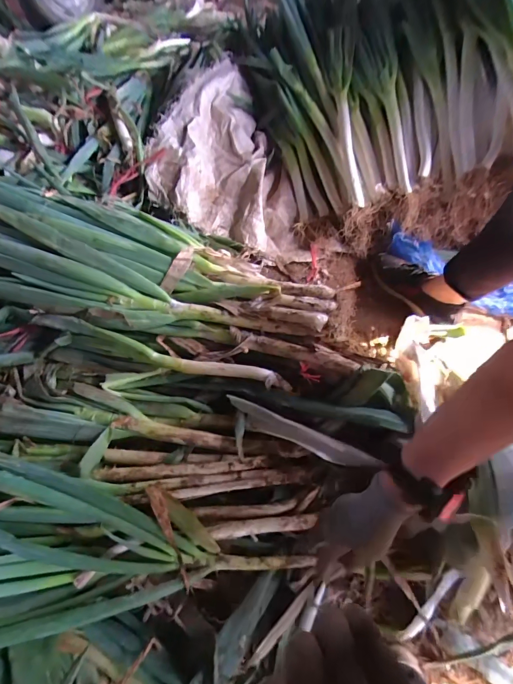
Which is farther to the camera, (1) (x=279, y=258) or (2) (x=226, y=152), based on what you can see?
(2) (x=226, y=152)

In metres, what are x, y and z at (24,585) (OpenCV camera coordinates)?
(-0.297, 0.312, 0.446)

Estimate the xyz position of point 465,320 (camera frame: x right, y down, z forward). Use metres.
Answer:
(0.463, -0.047, 0.772)

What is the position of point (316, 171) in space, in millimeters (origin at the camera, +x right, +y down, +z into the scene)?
(176, -497, 1013)

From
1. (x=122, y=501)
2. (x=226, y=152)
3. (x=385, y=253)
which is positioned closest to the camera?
(x=122, y=501)

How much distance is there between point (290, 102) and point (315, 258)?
1.739 feet

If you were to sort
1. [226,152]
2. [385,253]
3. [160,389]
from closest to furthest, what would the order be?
[160,389], [385,253], [226,152]

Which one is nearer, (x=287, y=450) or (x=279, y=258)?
(x=287, y=450)

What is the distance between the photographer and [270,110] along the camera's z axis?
41.66 inches

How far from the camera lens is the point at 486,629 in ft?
1.670

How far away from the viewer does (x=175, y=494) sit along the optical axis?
542 millimetres

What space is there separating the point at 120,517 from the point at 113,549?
49 mm

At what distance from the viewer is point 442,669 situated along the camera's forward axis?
482mm

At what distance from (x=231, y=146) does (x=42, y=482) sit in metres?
0.974

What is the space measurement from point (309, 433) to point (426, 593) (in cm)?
27.8

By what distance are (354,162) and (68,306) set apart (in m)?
0.727

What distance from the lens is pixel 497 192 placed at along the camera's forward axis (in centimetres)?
74.5

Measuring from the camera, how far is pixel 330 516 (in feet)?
1.517

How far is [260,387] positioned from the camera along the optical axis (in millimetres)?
648

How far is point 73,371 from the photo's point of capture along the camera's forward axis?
678 mm

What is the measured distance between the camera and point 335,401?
23.79 inches

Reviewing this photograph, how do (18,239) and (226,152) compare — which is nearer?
(18,239)

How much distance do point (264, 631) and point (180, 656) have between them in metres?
0.117
